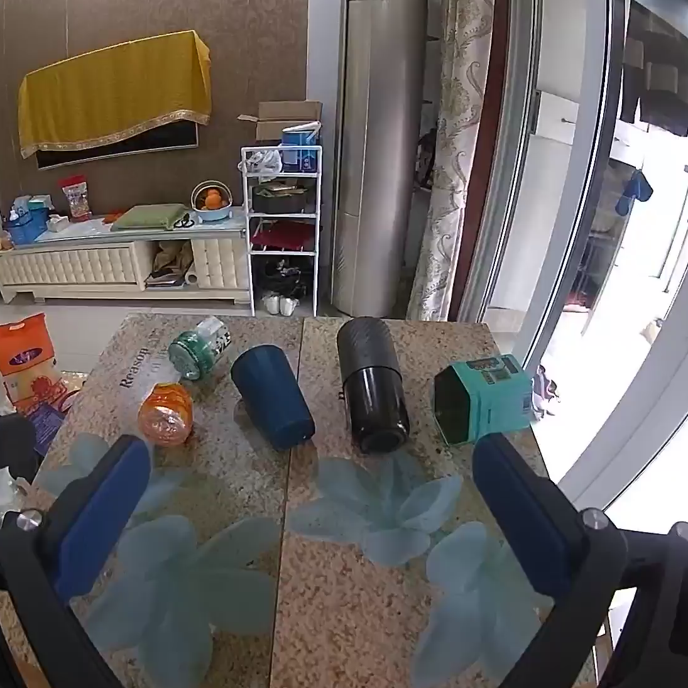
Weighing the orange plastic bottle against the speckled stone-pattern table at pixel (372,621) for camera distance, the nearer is the speckled stone-pattern table.
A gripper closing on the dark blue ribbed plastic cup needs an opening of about 6.8 centimeters.
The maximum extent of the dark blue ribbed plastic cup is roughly 12.7 centimeters.
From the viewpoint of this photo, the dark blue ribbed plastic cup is 42.0 centimeters away.
